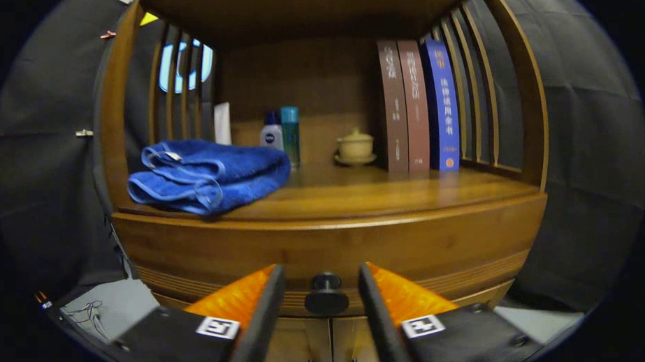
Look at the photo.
- Can you tell me whether the spot at pixel 444,22 or the spot at pixel 218,302 is closer to the camera?
1) the spot at pixel 444,22
2) the spot at pixel 218,302
- 2
- Give an estimate of the distance between the spot at pixel 259,177 and the spot at pixel 444,22.
1) 37 inches
2) 20 inches
- 2
- Is the distance from the camera to the spot at pixel 441,261 smaller than the distance from the camera to the spot at pixel 259,177?
1) No
2) Yes
- 2
- What is the distance between the camera and the spot at pixel 277,234?
1) 15 inches
2) 4 inches
3) 2 inches
4) 8 inches
- 4
- Judging from the image, how far is the spot at pixel 277,234 from the spot at pixel 458,170?
1) 7 inches
2) 12 inches
3) 22 inches
4) 4 inches
- 2
- quick q: the spot at pixel 157,139 farther from cam than the spot at pixel 458,170?
1) No
2) Yes
- 1
